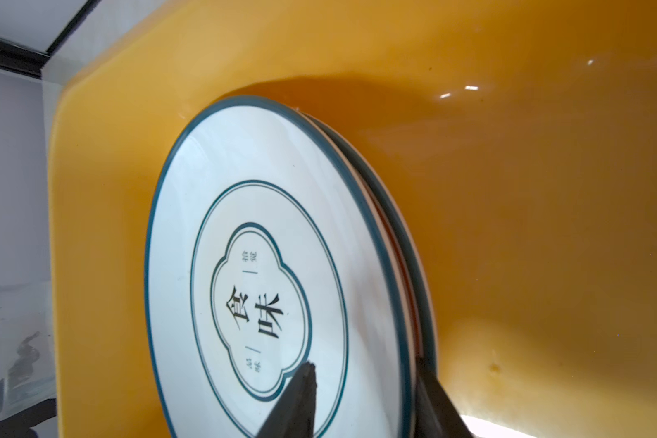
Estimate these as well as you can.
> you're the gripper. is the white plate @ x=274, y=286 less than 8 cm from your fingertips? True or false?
true
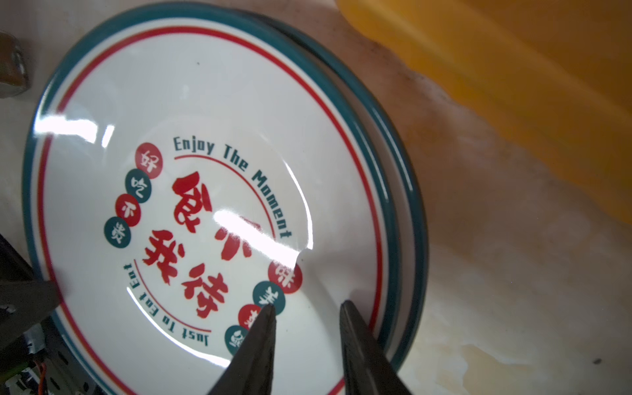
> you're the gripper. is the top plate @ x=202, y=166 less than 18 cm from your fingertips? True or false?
true
